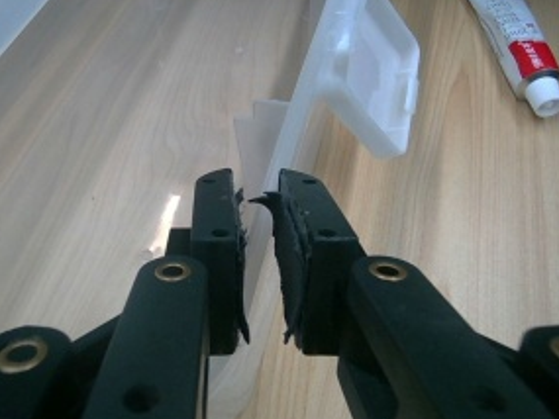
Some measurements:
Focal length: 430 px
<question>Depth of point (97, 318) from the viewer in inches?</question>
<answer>7.6 inches.</answer>
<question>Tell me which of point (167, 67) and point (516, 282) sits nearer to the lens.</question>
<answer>Looks like point (516, 282).</answer>
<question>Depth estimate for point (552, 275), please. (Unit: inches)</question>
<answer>Around 8.1 inches.</answer>
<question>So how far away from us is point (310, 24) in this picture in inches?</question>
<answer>The depth is 12.0 inches.</answer>
